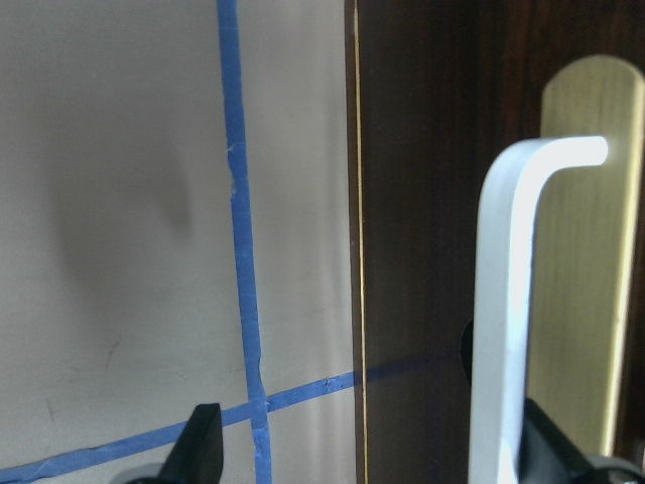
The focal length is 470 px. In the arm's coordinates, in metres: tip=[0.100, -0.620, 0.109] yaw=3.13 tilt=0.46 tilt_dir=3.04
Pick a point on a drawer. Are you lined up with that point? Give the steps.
Drawer: pixel (427, 202)
Spot straight below the gripper: (258, 319)
Gap right in the picture ≈ 0.054 m
Gap up in the picture ≈ 0.068 m
Picture right, in the arm's axes = (cos(yaw), sin(yaw)) = (cos(3.13), sin(3.13)) = (-1.000, 0.012)
Picture up, in the arm's axes = (-sin(yaw), cos(yaw)) = (-0.012, -1.000)
Move = gap right × picture right + gap up × picture up = 0.054 × (-1.000, 0.012) + 0.068 × (-0.012, -1.000) = (-0.055, -0.067) m
Target = tip + move = (0.100, -0.620) + (-0.055, -0.067) = (0.045, -0.687) m
Distance to move = √((-0.055)² + (-0.067)²) = 0.087 m
Lined up (within 0.02 m)? 0.087 ≥ 0.02, so no
